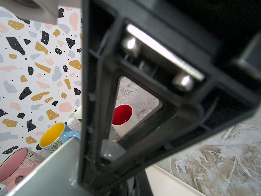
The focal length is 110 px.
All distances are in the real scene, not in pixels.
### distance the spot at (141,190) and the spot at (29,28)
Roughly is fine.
About 614 mm.

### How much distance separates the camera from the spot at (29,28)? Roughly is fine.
About 440 mm.

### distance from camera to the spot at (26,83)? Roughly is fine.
About 451 mm.

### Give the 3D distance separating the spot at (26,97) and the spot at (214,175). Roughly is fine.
About 660 mm.

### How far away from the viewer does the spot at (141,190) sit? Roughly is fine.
About 60 mm.

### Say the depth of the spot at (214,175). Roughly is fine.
About 237 mm.

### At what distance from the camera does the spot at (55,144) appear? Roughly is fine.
About 328 mm.

